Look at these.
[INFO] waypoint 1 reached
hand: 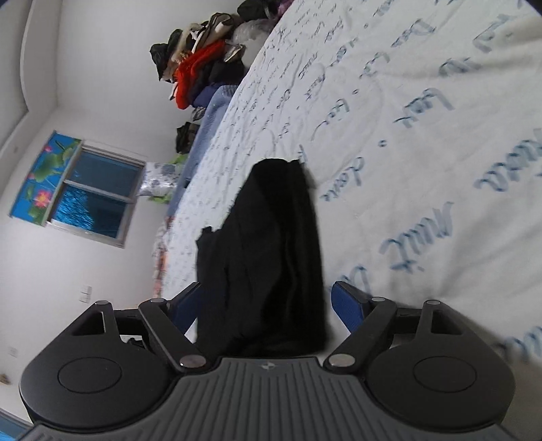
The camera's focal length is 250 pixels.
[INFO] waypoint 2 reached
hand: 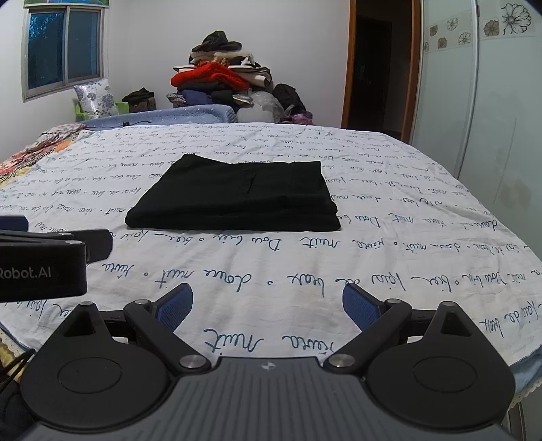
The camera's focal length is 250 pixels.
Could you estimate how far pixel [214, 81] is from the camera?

Relative to the camera, pixel [214, 81] sits at a depth of 1807 millimeters.

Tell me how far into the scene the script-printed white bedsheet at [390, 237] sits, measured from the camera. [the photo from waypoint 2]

The z-distance from the camera to the script-printed white bedsheet at [390, 237] is 282 millimeters.

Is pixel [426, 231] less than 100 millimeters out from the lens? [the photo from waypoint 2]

No.

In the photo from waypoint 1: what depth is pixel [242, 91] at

Pixel [242, 91] is at a depth of 543 millimeters.

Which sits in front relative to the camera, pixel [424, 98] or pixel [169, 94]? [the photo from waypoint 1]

Of pixel [424, 98] and pixel [169, 94], the lower depth value goes to pixel [424, 98].

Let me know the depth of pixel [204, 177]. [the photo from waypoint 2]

Pixel [204, 177] sits 387 millimeters from the camera.

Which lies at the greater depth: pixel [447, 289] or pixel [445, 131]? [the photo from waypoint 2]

Given pixel [447, 289] and pixel [445, 131], the farther one from the lens is pixel [445, 131].

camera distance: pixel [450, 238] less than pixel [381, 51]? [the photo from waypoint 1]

Yes.

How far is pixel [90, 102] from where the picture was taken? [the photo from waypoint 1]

From the lens, pixel [90, 102] is about 2294 millimeters away.

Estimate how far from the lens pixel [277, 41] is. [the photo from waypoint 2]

Seen from the camera, pixel [277, 41] lies at a depth of 2071 millimeters.

